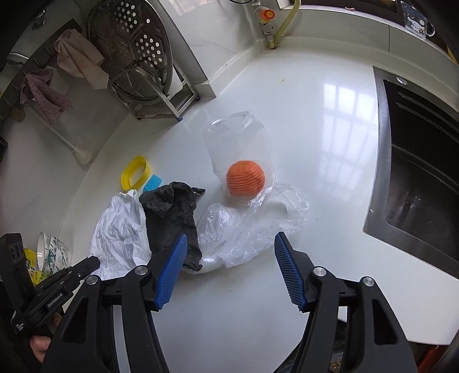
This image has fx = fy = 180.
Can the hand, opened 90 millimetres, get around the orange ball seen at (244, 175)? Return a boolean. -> true
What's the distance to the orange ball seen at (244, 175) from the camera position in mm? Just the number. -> 191
